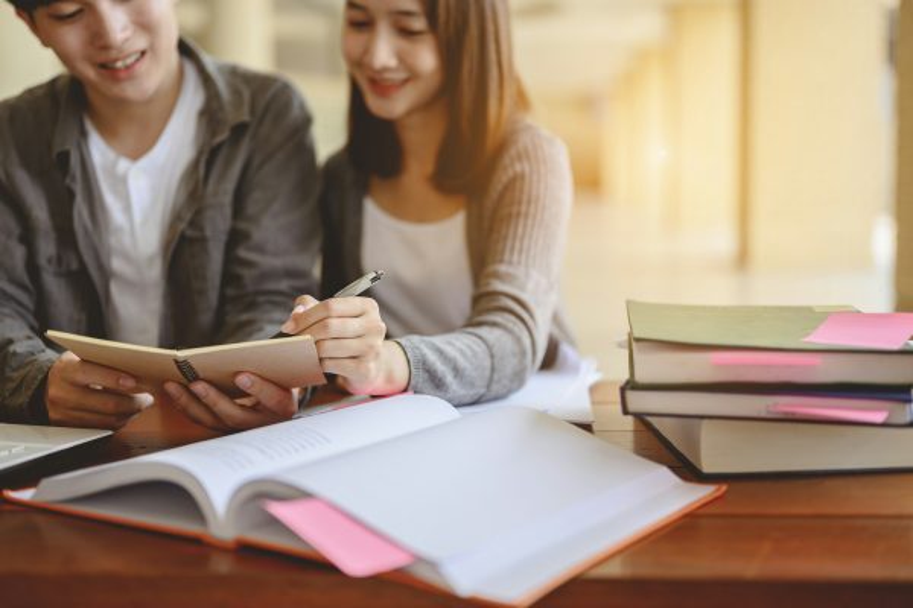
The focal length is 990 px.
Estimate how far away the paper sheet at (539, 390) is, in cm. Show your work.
Endpoints: (460, 408), (592, 422)
Real size ≈ 16.4 cm
Size in pixels = √((592 - 460)² + (422 - 408)²) = 133 px
Depth = focal length · real size / size in pixels = 990 · 16.4 / 133 = 122.1 cm
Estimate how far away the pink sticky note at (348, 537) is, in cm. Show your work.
Endpoints: (269, 500), (389, 572)
Real size ≈ 8.9 cm
Size in pixels = √((389 - 269)² + (572 - 500)²) = 140 px
Depth = focal length · real size / size in pixels = 990 · 8.9 / 140 = 62.9 cm
